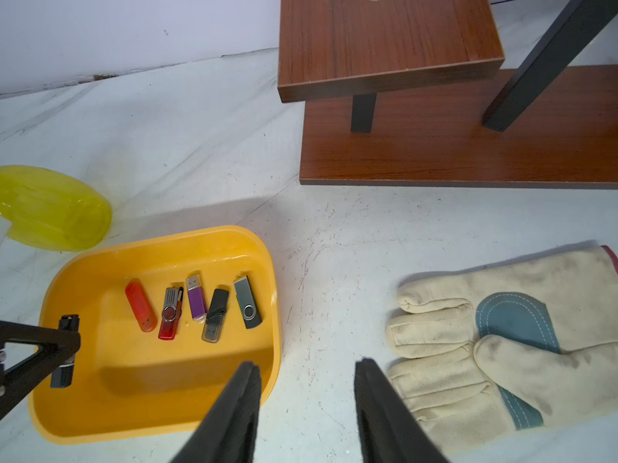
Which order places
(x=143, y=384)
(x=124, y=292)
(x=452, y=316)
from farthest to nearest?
(x=124, y=292)
(x=143, y=384)
(x=452, y=316)

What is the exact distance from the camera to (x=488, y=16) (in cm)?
17.6

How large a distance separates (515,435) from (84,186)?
21.46 inches

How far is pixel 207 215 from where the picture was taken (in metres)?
0.35

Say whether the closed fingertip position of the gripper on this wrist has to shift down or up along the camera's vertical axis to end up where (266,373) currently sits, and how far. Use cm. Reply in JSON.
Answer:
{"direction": "down", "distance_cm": 9.1}

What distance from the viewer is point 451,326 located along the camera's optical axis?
0.873 ft

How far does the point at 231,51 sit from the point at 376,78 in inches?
13.11

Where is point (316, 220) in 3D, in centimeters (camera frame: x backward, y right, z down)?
(-32.6, 1.0, -1.3)

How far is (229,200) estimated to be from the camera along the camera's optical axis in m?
0.35

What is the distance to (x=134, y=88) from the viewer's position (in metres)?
0.42

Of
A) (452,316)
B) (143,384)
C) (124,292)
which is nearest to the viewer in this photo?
(452,316)

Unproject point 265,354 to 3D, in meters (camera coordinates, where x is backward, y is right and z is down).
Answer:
(-0.287, -0.048, 0.126)

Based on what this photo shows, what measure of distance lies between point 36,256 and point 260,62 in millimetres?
420

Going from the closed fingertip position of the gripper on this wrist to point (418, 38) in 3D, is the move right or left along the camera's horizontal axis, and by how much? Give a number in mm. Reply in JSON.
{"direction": "right", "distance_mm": 77}

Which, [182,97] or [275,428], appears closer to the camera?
[275,428]

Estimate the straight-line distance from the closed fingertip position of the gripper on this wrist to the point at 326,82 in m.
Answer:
0.17

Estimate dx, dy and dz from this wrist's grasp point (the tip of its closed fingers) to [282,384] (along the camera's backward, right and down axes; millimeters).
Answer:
(-184, -28, 104)

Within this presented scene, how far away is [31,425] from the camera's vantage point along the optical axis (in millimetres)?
298

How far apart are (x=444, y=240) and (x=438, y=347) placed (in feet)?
0.36

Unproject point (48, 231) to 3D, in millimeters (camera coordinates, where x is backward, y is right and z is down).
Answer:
(-300, -307, 0)

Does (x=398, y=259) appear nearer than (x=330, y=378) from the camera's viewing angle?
No

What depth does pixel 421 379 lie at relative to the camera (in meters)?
0.26

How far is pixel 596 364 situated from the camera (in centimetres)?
24.1

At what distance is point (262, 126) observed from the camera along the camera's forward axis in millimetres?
375

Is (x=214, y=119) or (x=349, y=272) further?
(x=214, y=119)

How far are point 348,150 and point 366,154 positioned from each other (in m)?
0.02
